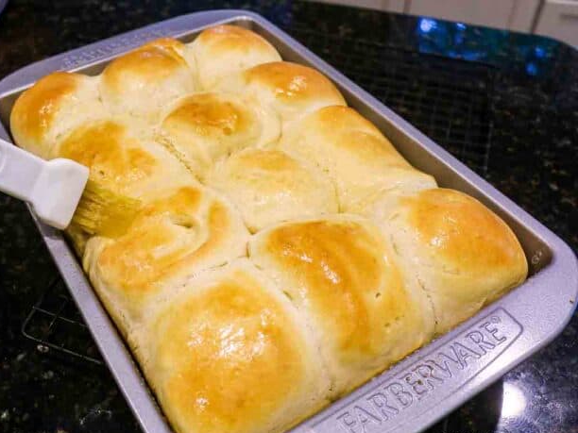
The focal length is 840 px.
The distance from the camera to the golden brown dinner roll at column 347, row 293 is 37.9 cm.
At full length, the golden brown dinner roll at column 347, row 293 measures close to 8.0 cm.
